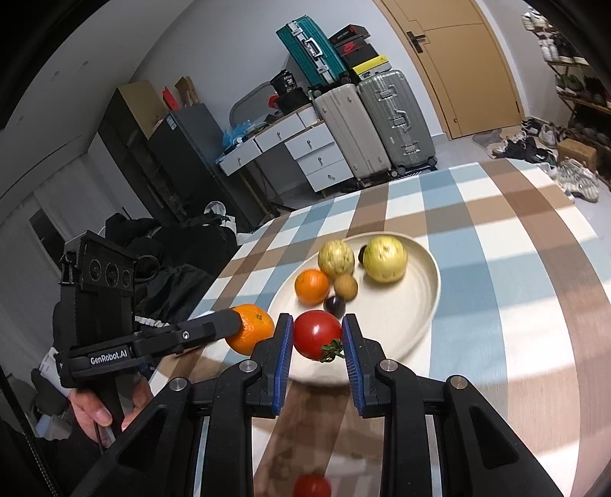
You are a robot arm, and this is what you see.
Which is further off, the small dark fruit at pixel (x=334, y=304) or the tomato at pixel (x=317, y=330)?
The small dark fruit is the farther one.

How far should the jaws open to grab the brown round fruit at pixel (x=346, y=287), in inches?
I'd say 1.2 in.

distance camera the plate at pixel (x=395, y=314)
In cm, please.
It's roughly 22.4 cm from the lens.

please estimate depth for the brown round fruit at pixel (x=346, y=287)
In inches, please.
I'd say 10.3 in.

